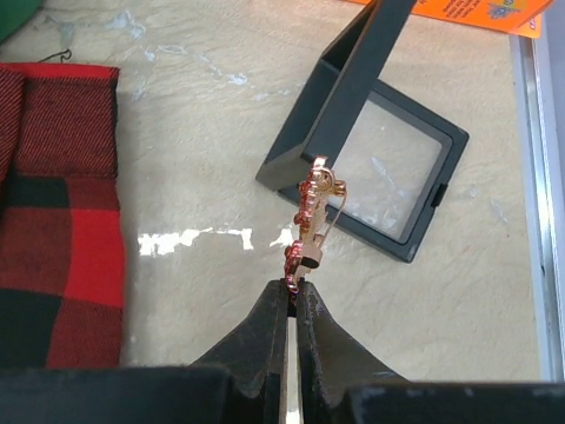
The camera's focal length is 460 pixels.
Which sits further from the lens, the spot at pixel [12, 375] or the spot at pixel [520, 160]? -> spot at pixel [520, 160]
The spot at pixel [270, 317] closer than 6.4 cm to the lens? -> Nope.
Let me know the depth of the spot at pixel [170, 249]. Report lengths in centimeters. Just the number. -> 20
Please report the distance between the lens and the spot at pixel [256, 203]. Report lengths in centimeters. Just the number. -> 21
Depth to the spot at pixel [138, 145], please. Report lengths in centimeters. Just the number. -> 21
Work out how far the spot at pixel [344, 170] is from the camera's viewpoint. Report lengths in centimeters. Just the number. -> 22
